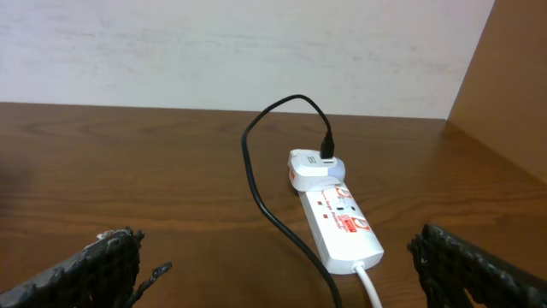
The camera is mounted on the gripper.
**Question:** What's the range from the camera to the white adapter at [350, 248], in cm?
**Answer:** 28.3 cm.

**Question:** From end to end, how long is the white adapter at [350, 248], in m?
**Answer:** 0.156 m.

